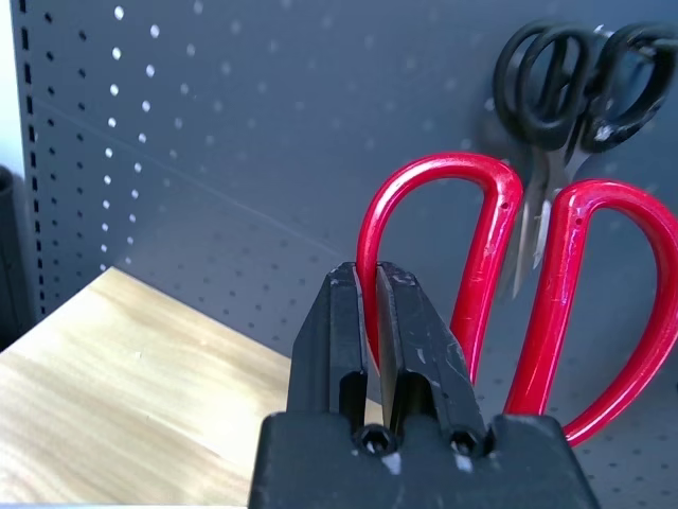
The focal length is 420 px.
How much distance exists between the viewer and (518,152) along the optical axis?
0.739 ft

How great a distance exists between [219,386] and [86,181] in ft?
0.618

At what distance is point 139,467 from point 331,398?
25.4 cm

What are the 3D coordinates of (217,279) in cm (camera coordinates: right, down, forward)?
(-9.5, 2.1, 33.7)

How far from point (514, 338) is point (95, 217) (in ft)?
1.100

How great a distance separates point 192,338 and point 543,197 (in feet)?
0.922

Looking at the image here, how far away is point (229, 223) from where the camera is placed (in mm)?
304

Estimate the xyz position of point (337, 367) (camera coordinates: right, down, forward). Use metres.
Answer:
(0.001, 0.022, 0.079)

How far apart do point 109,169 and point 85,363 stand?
0.468 ft

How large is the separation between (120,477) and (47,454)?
4.5 cm

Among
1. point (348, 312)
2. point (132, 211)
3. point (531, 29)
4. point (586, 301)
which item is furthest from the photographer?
point (132, 211)

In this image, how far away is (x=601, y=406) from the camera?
0.123 m

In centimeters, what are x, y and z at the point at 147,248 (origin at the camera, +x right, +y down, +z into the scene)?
(-15.2, -0.4, 34.0)

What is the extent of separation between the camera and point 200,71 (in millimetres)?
251

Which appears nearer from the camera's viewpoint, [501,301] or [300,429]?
[300,429]

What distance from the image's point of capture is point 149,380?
1.014 feet

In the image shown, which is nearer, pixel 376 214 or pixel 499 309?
pixel 376 214

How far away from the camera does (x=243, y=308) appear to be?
0.348m

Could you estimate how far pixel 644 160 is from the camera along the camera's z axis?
0.211 metres

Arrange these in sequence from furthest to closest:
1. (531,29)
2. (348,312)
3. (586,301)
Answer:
(586,301) → (531,29) → (348,312)

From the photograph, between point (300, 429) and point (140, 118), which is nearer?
point (300, 429)

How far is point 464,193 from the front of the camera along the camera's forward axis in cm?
24.6

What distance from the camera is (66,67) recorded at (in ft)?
0.896
